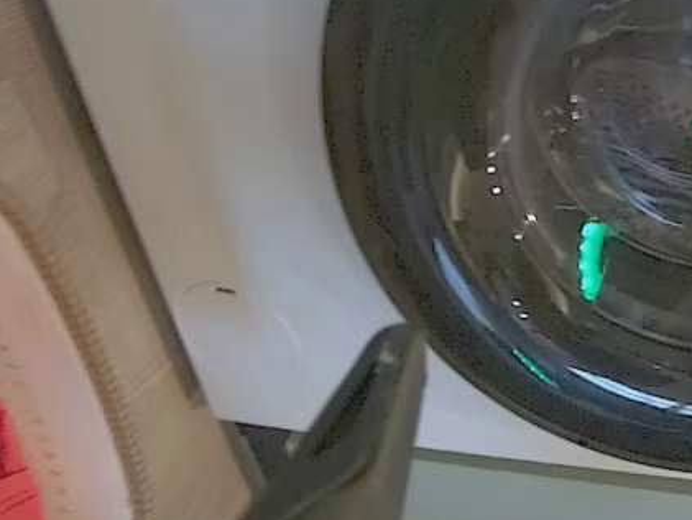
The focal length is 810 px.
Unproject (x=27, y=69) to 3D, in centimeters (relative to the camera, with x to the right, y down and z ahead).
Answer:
(-20.9, -13.0, 62.9)

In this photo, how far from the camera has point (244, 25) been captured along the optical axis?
21.15 inches

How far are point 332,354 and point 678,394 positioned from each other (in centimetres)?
28.1

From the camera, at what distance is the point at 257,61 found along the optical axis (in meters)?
0.55

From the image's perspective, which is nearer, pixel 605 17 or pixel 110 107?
pixel 605 17

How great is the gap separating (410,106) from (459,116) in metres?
0.03

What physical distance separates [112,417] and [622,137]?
0.34m

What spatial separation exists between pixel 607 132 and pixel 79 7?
1.160 ft

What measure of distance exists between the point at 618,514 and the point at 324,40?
48.0 cm

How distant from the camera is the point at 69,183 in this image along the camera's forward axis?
675mm

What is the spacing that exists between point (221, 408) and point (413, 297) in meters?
0.30

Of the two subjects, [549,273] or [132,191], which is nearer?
[549,273]

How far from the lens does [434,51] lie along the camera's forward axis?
46.1cm

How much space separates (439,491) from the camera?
0.76m

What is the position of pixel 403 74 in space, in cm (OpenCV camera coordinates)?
(3.2, -10.6, 46.9)

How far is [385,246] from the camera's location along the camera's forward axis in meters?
0.54

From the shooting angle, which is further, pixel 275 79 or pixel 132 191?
pixel 132 191

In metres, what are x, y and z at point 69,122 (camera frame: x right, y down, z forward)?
(-0.192, -0.101, 0.666)

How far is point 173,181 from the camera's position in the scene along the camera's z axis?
0.65 metres

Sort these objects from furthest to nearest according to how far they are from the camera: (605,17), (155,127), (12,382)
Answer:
(155,127), (12,382), (605,17)

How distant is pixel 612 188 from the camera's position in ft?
1.66

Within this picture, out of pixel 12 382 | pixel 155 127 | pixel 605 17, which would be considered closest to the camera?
pixel 605 17

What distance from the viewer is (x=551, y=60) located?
469 mm
